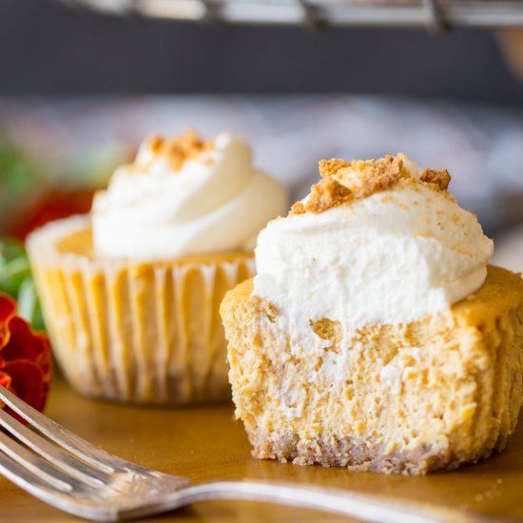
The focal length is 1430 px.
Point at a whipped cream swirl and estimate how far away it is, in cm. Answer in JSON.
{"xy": [373, 257], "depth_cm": 29.6}
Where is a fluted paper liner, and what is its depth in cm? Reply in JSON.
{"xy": [134, 318], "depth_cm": 36.5}
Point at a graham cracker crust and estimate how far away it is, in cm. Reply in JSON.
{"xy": [360, 454], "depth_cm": 30.4}
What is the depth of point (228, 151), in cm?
37.4
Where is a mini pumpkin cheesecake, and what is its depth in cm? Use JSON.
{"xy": [155, 271], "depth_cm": 35.9}
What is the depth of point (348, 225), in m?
0.298
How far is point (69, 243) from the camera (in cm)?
39.4
